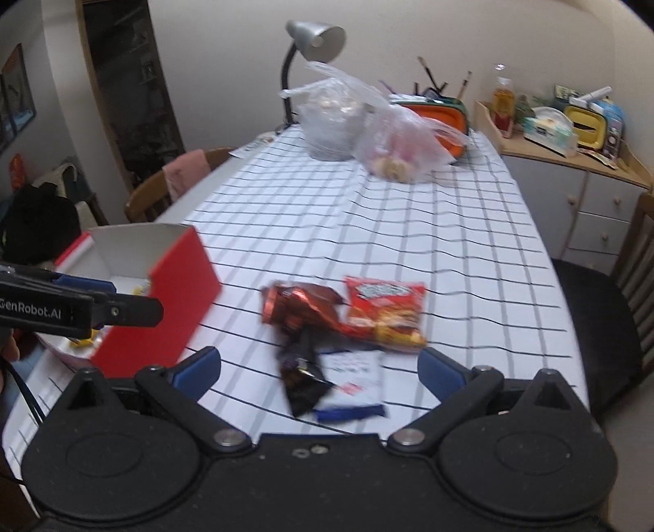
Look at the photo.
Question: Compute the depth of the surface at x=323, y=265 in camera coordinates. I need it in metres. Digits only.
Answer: 0.43

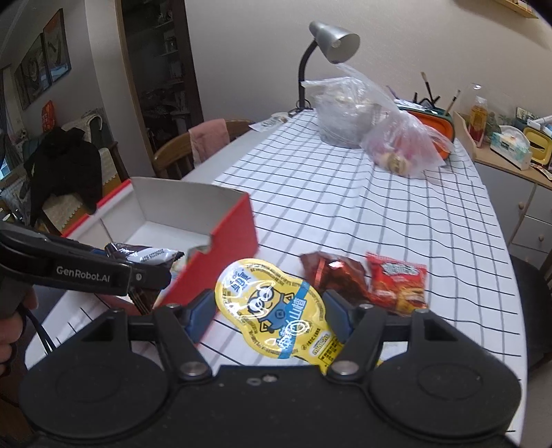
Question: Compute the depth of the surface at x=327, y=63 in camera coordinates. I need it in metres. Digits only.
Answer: 0.89

